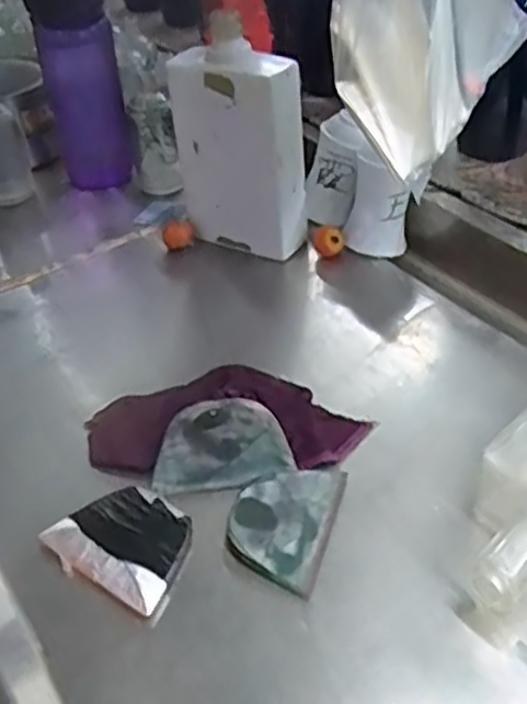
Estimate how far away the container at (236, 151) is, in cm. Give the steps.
Endpoints: (230, 10), (242, 251)
Real size: about 20.9 cm
Size in pixels = sqrt((242 - 230)^2 + (251 - 10)^2) = 241 px
Focal length: about 770 px
Distance from the camera = focal length * real size / size in pixels = 770 * 20.9 / 241 = 66.8 cm
